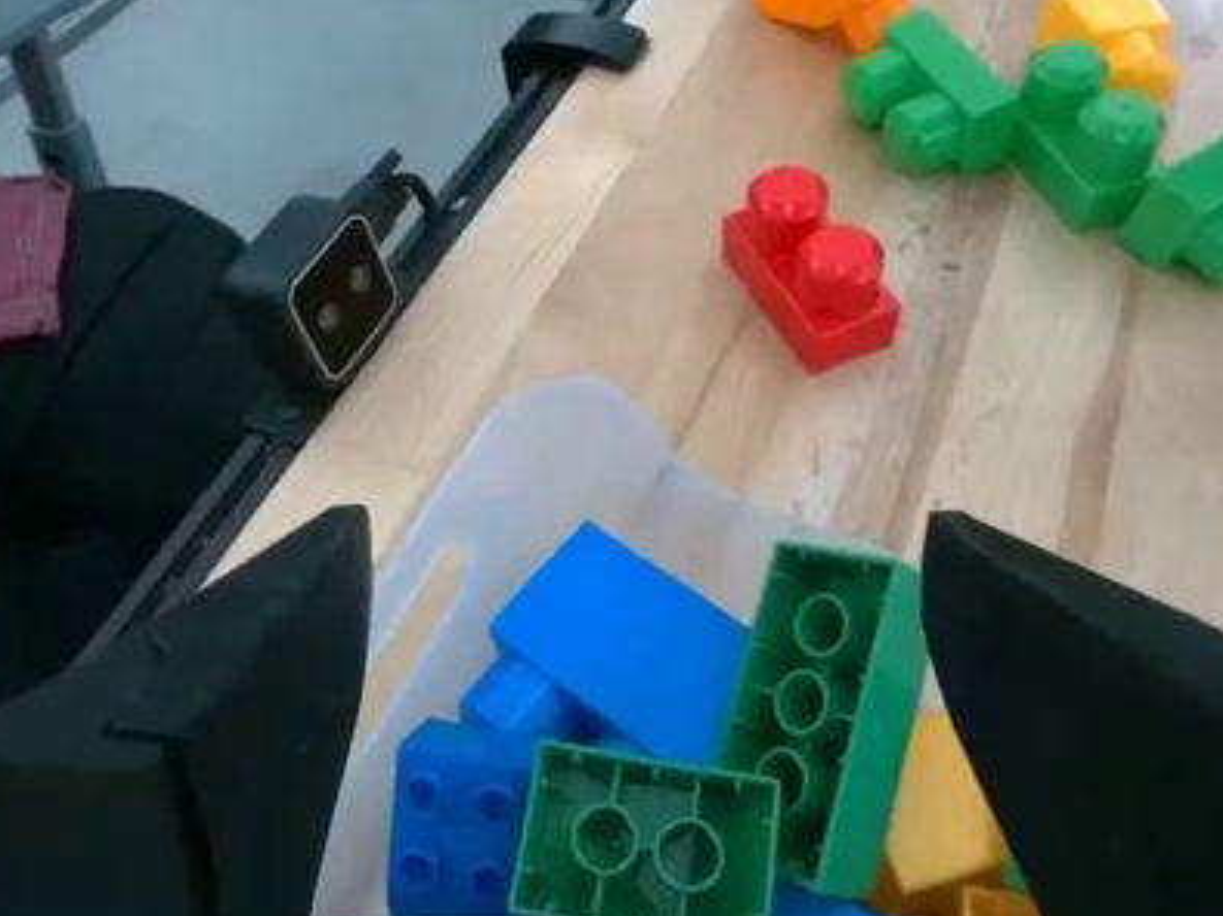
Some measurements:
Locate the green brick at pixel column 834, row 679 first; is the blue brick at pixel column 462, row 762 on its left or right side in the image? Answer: Left.
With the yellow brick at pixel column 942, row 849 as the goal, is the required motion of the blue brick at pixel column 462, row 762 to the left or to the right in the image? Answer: Right.
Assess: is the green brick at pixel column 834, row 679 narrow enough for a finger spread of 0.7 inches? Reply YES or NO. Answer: NO.
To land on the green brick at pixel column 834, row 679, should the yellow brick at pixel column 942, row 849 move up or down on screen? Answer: Up.
